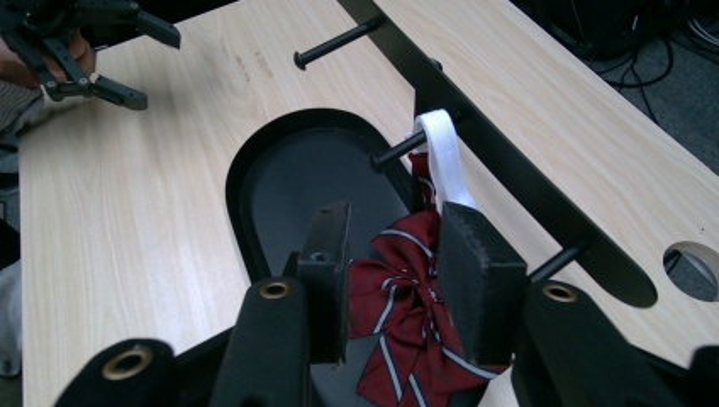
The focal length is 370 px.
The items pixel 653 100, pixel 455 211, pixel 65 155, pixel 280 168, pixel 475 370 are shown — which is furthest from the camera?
pixel 653 100

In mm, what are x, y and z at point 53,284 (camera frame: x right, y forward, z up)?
(-276, 331, -73)

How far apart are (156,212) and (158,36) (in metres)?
0.180

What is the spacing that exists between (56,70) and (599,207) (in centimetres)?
48.8

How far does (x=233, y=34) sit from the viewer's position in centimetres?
47.6

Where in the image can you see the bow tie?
(407, 312)

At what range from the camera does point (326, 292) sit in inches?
2.94

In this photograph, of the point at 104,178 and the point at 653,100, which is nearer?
the point at 104,178

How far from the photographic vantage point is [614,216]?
0.313 metres

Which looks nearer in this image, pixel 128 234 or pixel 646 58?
pixel 128 234

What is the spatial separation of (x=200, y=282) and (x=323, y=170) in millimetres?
149

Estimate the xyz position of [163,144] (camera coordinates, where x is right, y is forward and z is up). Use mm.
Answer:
(-212, 398, 63)

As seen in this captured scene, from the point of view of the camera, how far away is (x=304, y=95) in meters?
0.412

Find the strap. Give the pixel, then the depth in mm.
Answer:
[441,156], 144 mm

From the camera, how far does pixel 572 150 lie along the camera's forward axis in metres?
0.349

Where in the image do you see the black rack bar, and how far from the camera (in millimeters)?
[528,194], 134 millimeters

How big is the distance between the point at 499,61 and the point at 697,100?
1.180m

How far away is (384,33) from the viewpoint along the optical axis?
0.170 metres

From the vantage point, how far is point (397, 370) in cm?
26.5

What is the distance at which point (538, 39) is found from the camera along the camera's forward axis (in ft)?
1.382
